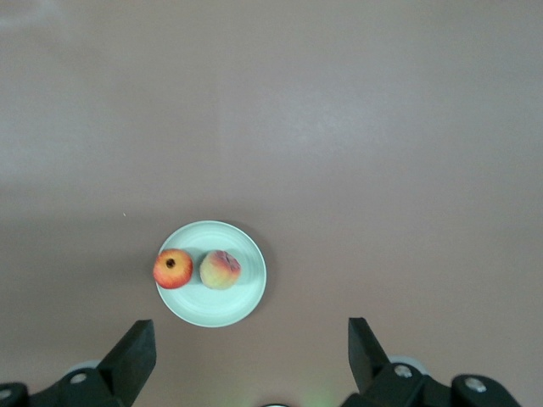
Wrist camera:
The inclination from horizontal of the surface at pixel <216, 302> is 5°.
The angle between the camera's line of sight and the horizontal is 82°.
